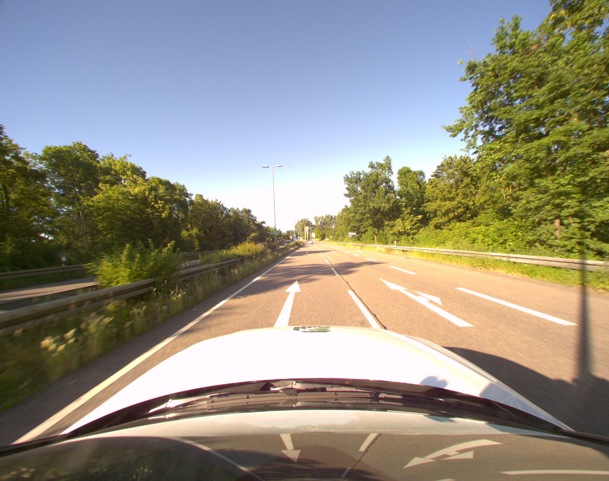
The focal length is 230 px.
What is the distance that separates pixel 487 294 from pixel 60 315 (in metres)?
8.75

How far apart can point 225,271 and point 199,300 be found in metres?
3.91

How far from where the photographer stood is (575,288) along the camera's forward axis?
21.1ft

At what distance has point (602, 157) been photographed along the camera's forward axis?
30.7 feet

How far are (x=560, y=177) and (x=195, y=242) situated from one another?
36198mm

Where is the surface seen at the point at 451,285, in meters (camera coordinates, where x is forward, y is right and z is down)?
(7.30, 4.59, 1.46)

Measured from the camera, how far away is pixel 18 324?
2.84 metres

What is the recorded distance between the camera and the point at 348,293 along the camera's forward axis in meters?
6.43

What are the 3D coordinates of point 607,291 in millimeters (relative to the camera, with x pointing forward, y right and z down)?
(5908, 7734, 1338)

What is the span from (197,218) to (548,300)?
146 feet

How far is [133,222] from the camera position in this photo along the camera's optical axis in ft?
77.5

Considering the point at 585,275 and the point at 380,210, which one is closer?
the point at 585,275

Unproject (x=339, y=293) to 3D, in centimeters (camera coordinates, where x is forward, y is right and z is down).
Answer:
(655, 89, 155)

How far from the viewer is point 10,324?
283 centimetres

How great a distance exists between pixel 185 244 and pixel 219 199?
20.2 metres

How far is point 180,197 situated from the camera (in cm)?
5287

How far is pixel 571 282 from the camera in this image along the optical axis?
22.3 feet

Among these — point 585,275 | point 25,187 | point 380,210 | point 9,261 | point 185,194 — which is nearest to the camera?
point 585,275

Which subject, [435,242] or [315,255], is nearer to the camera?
[435,242]

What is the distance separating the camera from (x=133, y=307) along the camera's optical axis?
169 inches

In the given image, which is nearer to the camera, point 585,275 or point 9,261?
point 585,275

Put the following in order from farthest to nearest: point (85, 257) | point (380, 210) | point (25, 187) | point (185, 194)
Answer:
point (185, 194), point (25, 187), point (380, 210), point (85, 257)

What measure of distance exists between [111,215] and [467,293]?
94.3ft
